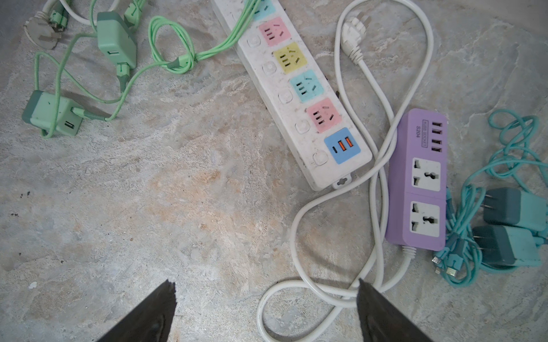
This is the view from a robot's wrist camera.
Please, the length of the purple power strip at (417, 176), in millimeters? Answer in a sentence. It's about 159 millimeters long.
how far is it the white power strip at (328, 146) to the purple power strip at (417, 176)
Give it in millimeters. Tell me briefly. Close to 111 millimeters.
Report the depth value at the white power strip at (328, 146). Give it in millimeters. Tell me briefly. Roughly 233 millimeters.
